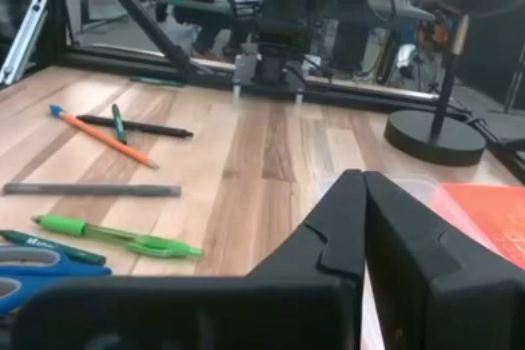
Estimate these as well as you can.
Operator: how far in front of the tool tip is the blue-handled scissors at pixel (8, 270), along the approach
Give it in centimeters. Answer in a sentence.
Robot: Projected onto the approach axis, the distance from the fingertips to the blue-handled scissors at pixel (8, 270) comes to 13.7 centimeters.
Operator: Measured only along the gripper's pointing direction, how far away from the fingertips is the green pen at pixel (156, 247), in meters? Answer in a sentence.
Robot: The approach-axis offset between the TCP and the green pen at pixel (156, 247) is 0.187 meters.
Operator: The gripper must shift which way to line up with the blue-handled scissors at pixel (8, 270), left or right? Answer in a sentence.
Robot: To center on the blue-handled scissors at pixel (8, 270), the arm must translate left.
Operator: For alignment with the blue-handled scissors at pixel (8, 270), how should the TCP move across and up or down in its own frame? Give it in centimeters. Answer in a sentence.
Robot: To center the blue-handled scissors at pixel (8, 270) on the tool axis, the gripper moves 22.0 centimeters left and 14.5 centimeters down.
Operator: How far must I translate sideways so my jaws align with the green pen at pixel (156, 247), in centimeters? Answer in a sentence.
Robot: The horizontal offset in the image from the tool tip to the green pen at pixel (156, 247) is 14.0 centimeters left.
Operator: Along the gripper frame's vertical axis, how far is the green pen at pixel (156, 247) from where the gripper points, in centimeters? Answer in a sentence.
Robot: The up/down move of the end effector in its own frame that lines it up with the green pen at pixel (156, 247) is 16.5 centimeters down.
